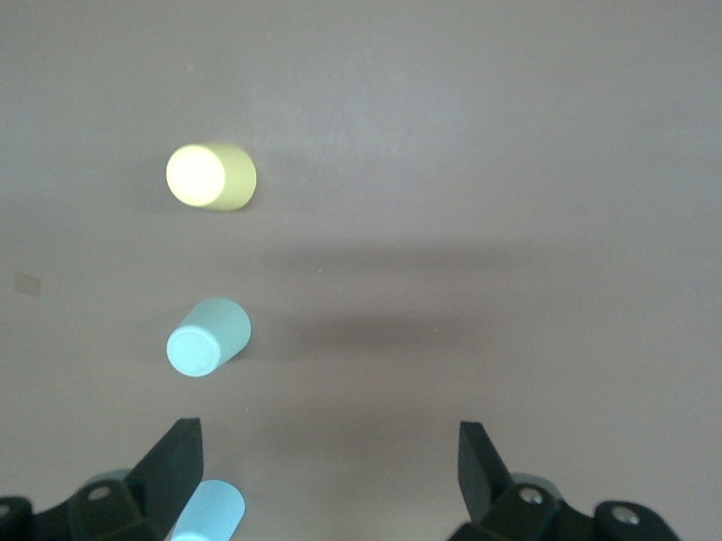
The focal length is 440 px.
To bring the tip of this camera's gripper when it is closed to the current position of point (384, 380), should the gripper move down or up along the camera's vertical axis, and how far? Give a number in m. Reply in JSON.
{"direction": "down", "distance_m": 0.073}

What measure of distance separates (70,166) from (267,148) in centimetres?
22.7

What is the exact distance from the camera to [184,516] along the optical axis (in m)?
0.52

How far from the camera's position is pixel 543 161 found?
0.48 metres

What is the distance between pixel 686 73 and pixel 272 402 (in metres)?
0.60

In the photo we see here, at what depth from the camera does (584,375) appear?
0.53 metres

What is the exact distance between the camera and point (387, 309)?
517 millimetres

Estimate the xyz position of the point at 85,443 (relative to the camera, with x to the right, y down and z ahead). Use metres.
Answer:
(-0.361, 0.222, 0.559)

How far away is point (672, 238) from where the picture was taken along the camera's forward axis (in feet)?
1.63

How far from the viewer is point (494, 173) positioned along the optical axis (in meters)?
0.48

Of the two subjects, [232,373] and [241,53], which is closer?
[241,53]

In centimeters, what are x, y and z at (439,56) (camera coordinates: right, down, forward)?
(8.0, -23.0, 46.2)

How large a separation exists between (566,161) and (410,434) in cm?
37.4

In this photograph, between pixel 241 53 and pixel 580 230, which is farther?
pixel 580 230

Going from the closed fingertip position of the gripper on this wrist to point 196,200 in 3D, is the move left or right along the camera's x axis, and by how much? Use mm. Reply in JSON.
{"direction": "left", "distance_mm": 148}

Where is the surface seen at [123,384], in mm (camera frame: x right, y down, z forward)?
(-301, 141, 542)

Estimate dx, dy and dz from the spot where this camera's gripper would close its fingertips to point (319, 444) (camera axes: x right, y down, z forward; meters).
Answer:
(-0.045, 0.160, 0.390)

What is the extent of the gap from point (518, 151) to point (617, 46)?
0.15m

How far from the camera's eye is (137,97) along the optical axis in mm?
475

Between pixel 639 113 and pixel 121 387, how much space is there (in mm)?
686

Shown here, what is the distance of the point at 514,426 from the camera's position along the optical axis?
21.44 inches

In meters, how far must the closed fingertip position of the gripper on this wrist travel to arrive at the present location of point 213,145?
0.35

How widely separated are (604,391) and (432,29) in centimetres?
46.7

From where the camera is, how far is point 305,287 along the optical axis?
51.4cm

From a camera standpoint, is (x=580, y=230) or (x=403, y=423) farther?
(x=403, y=423)
